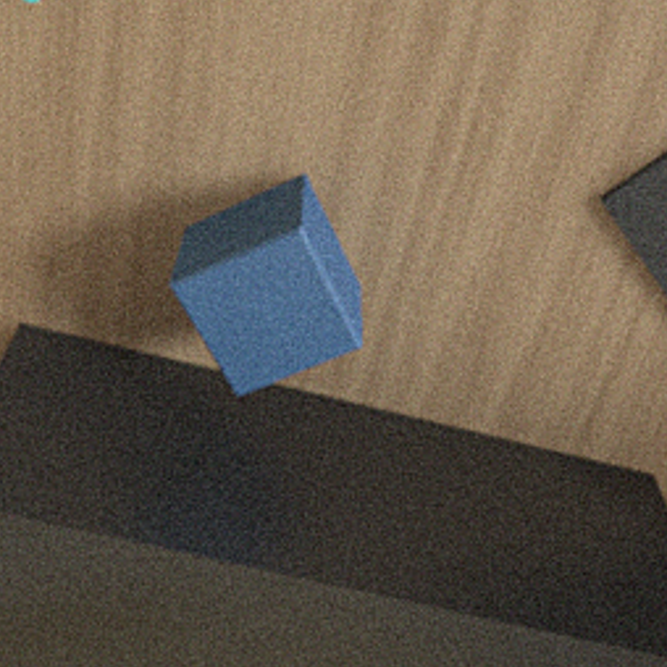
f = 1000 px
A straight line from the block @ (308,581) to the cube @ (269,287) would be fifty-four millimetres long.
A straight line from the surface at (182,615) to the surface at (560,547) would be seventy-nine millimetres long.
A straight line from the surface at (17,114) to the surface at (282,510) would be ninety-three millimetres long.
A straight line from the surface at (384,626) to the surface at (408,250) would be seventy-eight millimetres long.
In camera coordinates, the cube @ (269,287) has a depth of one hundred eighty-five millimetres.
